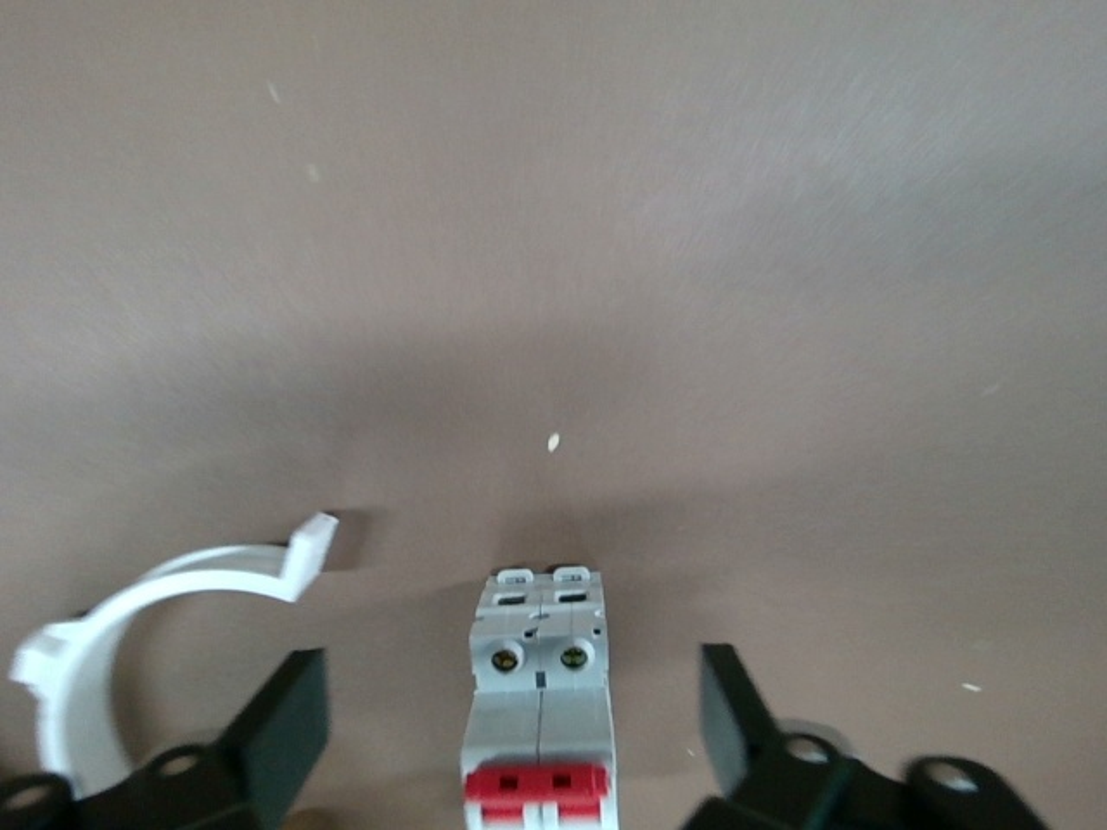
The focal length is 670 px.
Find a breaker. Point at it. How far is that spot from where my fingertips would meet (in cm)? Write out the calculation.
Where the fingertips would meet: at (513, 661), depth ≈ 16.4 cm
Breaker: at (538, 716), depth ≈ 16.1 cm
Forward = object depth - fingertip depth = 16.1 - 16.4 = -0.3 cm
Right of the fingertips ≈ 0.6 cm
Down from the fingertips ≈ 1.3 cm
Total distance = √(forward² + right² + down²) = √((-0.3)² + 0.6² + 1.3²) = 1.5 cm
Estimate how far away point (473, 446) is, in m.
0.202
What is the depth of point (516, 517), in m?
0.206
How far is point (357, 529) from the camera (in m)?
0.207
